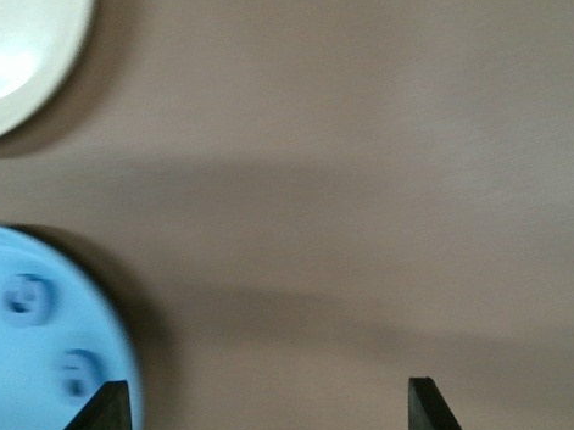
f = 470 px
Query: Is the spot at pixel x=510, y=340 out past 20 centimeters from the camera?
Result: Yes
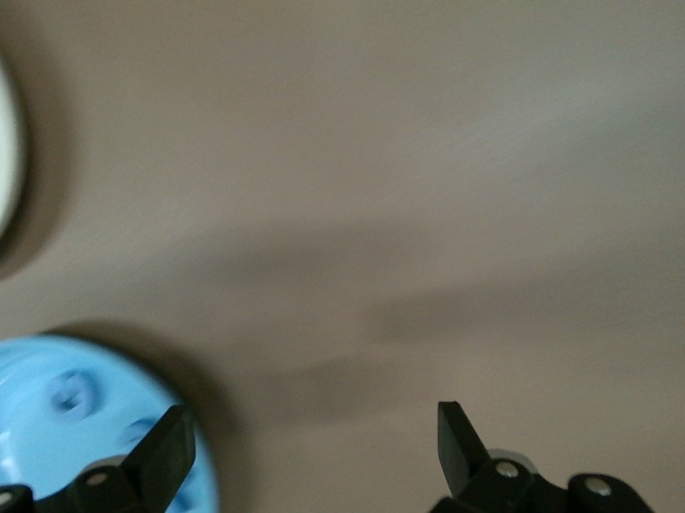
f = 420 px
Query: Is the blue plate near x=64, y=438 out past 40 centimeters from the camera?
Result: No
